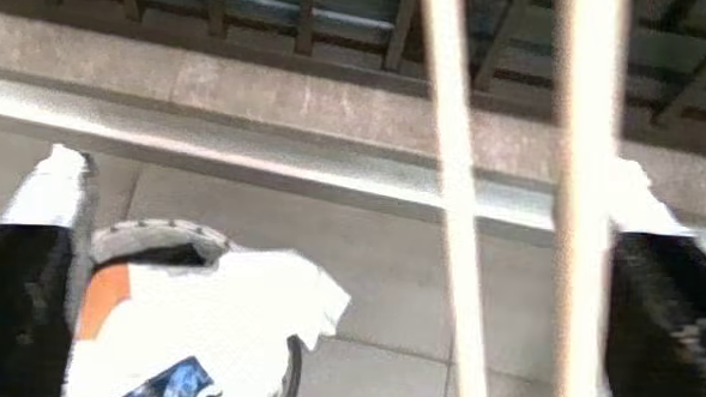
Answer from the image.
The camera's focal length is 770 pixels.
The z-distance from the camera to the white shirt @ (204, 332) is 3.1 feet.
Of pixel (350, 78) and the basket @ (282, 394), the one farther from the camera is pixel (350, 78).
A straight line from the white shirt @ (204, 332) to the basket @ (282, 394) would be 0.4 feet long.
